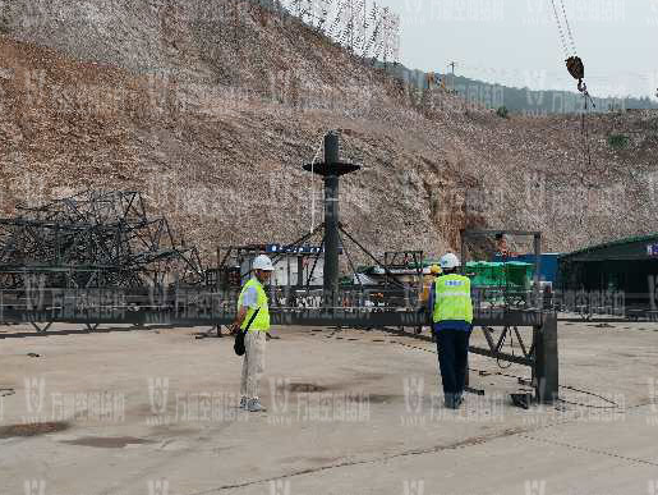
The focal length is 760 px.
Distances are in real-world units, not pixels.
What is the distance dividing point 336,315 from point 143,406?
2626 millimetres

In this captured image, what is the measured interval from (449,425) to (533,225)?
48726 mm

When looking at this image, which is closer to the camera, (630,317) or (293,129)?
(630,317)

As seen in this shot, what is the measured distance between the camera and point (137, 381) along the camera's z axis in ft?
35.9

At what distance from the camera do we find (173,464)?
21.3ft

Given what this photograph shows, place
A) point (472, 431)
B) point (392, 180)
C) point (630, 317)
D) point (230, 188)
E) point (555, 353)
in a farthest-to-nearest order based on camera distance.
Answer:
point (392, 180) > point (230, 188) > point (630, 317) > point (555, 353) > point (472, 431)

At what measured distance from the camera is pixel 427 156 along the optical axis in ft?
162

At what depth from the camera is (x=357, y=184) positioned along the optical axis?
142 ft

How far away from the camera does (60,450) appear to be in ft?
23.0

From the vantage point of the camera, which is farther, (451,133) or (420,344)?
(451,133)

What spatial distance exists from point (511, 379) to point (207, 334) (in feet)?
29.7

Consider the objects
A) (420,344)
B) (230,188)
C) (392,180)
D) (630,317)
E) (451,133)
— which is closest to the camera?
(420,344)

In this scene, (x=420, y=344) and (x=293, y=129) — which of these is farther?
(x=293, y=129)

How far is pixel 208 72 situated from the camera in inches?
1808

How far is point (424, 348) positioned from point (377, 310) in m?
5.32

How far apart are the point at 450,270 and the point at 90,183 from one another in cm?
2736

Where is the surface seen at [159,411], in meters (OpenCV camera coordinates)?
(-1.89, 1.82, 8.70)

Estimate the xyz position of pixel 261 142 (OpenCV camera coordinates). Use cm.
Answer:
(-361, -565, 4107)

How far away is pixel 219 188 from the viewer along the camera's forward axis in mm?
37319

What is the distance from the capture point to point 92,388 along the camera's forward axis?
10377mm

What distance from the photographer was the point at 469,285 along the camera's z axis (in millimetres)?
9005

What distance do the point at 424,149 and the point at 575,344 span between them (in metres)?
35.8

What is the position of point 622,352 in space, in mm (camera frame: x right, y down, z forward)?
(5817, 2076, 14731)
